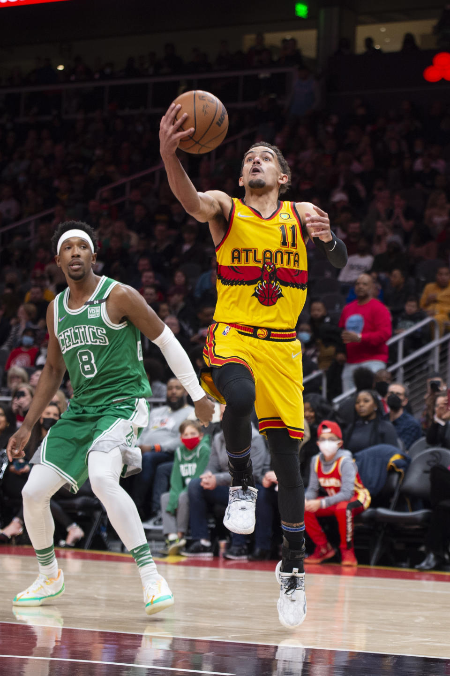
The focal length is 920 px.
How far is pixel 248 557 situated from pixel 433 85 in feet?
33.7

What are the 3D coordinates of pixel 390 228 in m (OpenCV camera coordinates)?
(2.16, -1.42, 12.00)

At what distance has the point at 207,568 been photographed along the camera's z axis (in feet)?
24.0

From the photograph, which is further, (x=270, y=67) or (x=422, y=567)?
(x=270, y=67)

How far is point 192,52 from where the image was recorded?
1919cm

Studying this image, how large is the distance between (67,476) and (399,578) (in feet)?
10.3

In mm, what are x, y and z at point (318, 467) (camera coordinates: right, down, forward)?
(825, 1137, 8094)

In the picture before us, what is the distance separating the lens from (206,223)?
14461 millimetres

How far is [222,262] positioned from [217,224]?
0.19m

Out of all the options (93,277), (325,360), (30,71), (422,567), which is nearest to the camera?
(93,277)

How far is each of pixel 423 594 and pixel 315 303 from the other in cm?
486

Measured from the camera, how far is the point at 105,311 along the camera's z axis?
16.5ft

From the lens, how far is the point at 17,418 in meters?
9.78

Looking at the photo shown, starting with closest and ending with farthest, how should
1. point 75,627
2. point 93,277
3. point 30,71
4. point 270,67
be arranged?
point 75,627 < point 93,277 < point 270,67 < point 30,71

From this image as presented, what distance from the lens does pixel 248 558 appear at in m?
8.09

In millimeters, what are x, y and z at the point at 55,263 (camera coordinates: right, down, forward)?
(-2607, -1147, 14156)

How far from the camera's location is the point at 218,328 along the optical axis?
4.50 m

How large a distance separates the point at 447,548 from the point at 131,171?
1065 cm

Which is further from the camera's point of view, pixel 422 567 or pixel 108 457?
pixel 422 567

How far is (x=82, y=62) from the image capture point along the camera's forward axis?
19344 mm

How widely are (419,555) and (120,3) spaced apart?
550 inches

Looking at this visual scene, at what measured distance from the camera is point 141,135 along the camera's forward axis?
55.5ft
